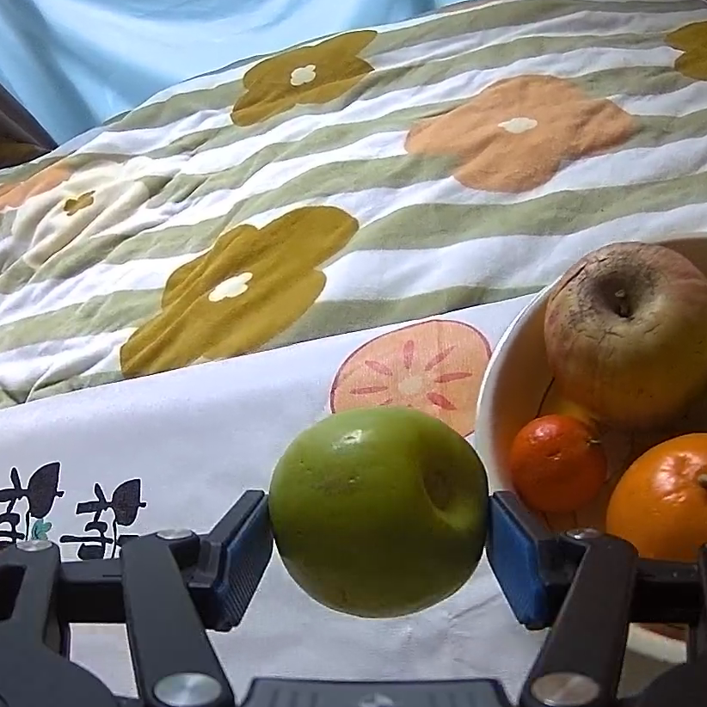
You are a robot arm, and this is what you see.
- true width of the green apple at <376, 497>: 4.4 cm
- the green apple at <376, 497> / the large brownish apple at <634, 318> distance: 14.0 cm
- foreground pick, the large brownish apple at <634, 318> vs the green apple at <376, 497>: the green apple
